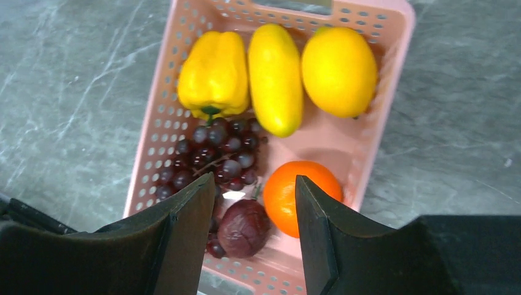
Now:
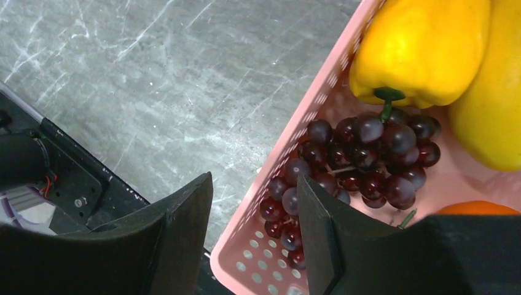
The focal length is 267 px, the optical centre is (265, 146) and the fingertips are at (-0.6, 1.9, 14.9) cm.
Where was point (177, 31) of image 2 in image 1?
[94, 109]
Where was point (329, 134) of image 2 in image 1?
[189, 147]
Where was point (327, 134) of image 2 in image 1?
[188, 147]
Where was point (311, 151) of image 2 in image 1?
[177, 160]
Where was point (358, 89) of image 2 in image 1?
[193, 112]
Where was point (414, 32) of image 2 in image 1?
[195, 71]
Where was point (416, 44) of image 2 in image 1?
[197, 78]
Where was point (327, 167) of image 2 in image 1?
[193, 169]
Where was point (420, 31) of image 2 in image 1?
[196, 71]
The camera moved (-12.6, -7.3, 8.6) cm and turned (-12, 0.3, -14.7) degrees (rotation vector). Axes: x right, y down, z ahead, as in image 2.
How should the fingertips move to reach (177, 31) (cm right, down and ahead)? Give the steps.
Match in image 1: (94, 109)
Lens distortion: small
With the camera's turn undone = (94, 109) rotated by (12, -0.3, 14.7) degrees = (103, 3)
Shift in x = 103 - 177 = -74 px
Pixels from centre = 103 - 265 = -162 px
Depth = (focal length * move right - pixels from centre * move ahead) / shift = (267 * (-12.6) - (-162) * 8.6) / (-74) = (-3364.2 - (-1393.2)) / (-74) = -1971 / (-74) = 26.6 cm
Right of the camera = (x - centre x) * depth / focal length = (177 - 265) * 26.6 / 267 = -8.8 cm
Down from the camera = (y - centre y) * depth / focal length = (31 - 146) * 26.6 / 267 = -11.5 cm
From the fingertips = (right, down, depth) - fingertips = (-8.8, -11.5, 26.6) - (-0.6, 1.9, 14.9) = (-8.2, -13.4, 11.7) cm
Between the fingers? no
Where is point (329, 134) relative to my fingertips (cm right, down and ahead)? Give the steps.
Match in image 1: (189, 147)
Lens distortion: small
With the camera's turn undone = (189, 147) rotated by (12, -0.3, 14.7) degrees = (195, 70)
Shift in x = 195 - 329 = -134 px
Pixels from centre = 195 - 265 = -70 px
Depth = (focal length * move right - pixels from centre * move ahead) / shift = (267 * (-12.6) - (-70) * 8.6) / (-134) = (-3364.2 - (-602)) / (-134) = -2762.2 / (-134) = 20.6 cm
Right of the camera = (x - centre x) * depth / focal length = (329 - 265) * 20.6 / 267 = 4.9 cm
Down from the camera = (y - centre y) * depth / focal length = (134 - 146) * 20.6 / 267 = -0.9 cm
From the fingertips = (right, down, depth) - fingertips = (4.9, -0.9, 20.6) - (-0.6, 1.9, 14.9) = (5.5, -2.8, 5.7) cm
Between the fingers? no
